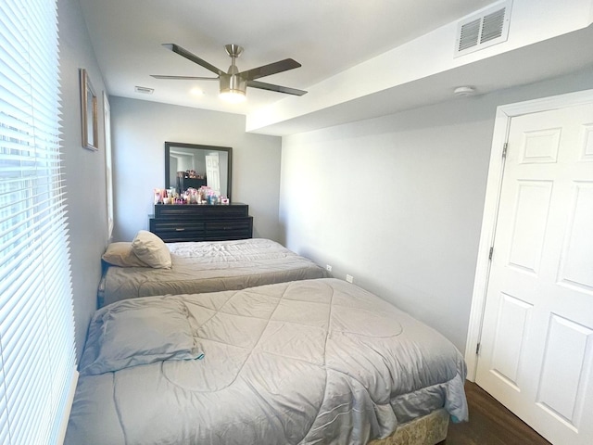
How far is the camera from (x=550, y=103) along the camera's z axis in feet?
6.45

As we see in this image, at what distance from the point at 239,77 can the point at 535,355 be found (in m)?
2.70

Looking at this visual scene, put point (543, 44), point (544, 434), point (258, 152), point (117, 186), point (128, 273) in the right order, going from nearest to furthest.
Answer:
point (543, 44), point (544, 434), point (128, 273), point (117, 186), point (258, 152)

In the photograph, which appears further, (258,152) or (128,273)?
(258,152)

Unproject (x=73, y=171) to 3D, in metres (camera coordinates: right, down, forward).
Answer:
(-1.09, -0.25, 1.56)

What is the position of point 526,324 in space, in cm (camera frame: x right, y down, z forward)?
(152, 68, 210)

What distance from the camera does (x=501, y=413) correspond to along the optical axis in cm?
217

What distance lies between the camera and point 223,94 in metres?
2.32

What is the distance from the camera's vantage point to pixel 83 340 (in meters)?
1.72

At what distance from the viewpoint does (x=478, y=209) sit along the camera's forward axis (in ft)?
7.95

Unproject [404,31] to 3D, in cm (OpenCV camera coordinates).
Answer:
(69, -122, 203)

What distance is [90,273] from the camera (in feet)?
6.83

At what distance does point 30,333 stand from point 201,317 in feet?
4.02

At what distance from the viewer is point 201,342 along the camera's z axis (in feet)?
5.64

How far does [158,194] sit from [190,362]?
3.49 m

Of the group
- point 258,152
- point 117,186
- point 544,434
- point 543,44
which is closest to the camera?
point 543,44

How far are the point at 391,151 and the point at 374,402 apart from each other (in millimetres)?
2375

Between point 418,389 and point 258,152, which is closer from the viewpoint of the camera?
point 418,389

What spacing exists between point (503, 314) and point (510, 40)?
175 centimetres

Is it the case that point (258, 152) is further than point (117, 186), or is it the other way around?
point (258, 152)

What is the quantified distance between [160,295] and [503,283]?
2.62 metres

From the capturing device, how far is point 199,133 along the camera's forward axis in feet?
15.8

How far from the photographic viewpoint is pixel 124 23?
2129mm
